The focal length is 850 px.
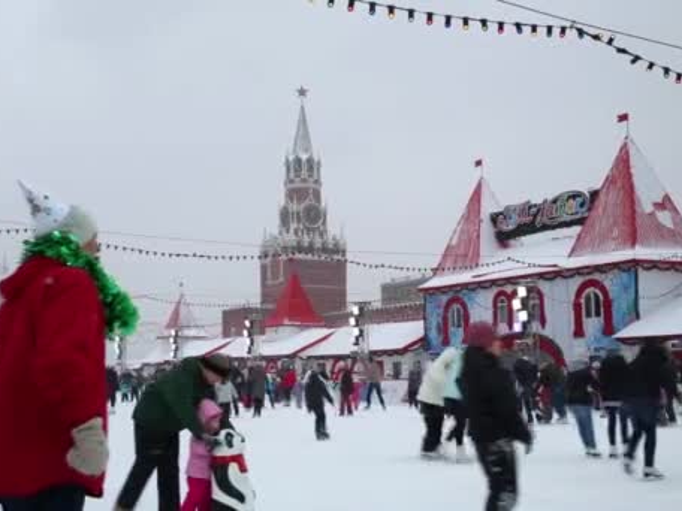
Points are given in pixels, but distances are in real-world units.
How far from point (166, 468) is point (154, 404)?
44cm

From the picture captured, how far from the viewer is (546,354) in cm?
3104

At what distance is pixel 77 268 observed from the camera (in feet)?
9.65

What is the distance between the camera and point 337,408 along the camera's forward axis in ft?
87.7

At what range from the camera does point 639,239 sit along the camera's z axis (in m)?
29.0

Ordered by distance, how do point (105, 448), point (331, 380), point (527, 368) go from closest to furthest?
1. point (105, 448)
2. point (527, 368)
3. point (331, 380)

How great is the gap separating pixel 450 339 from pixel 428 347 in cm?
170

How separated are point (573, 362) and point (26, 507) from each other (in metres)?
9.47

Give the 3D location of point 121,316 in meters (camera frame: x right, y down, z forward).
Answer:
(-0.84, 0.23, 3.21)

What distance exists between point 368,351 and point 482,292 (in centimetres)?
617

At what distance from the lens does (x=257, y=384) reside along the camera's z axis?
875 inches

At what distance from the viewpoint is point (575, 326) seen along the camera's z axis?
96.8 feet

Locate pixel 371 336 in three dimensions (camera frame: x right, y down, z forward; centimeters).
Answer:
(142, 381, 3986)

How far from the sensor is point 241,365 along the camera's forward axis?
47.4m

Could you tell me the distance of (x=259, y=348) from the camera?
49.2m

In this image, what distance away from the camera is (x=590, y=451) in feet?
35.2

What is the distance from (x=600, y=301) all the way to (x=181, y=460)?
21.1 meters

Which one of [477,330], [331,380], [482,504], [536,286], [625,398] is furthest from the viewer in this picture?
[331,380]

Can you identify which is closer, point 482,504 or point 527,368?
point 482,504

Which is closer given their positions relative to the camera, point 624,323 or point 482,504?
point 482,504

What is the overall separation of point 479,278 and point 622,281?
20.4 ft

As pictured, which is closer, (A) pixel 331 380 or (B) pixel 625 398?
(B) pixel 625 398

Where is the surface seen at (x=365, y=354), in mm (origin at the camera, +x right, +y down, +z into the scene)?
(993, 4028, 34555)
